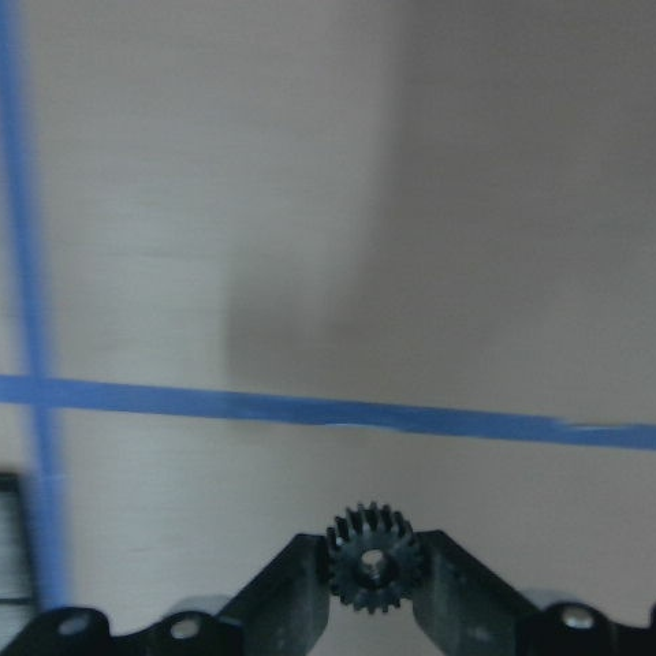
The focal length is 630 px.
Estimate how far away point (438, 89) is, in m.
0.19
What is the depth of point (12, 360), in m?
0.20
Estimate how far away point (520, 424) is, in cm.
21.9
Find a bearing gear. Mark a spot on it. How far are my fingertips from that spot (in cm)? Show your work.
Where the fingertips would meet: at (367, 557), depth ~ 16.0 cm
Bearing gear: at (376, 556), depth ~ 13.9 cm
Ahead = object depth - fingertip depth = 13.9 - 16.0 = -2.1 cm
Right of the fingertips ~ 0.0 cm
Down from the fingertips ~ -0.8 cm
Total distance = sqrt(ahead**2 + right**2 + down**2) = sqrt((-2.1)**2 + 0.0**2 + (-0.8)**2) = 2.2 cm
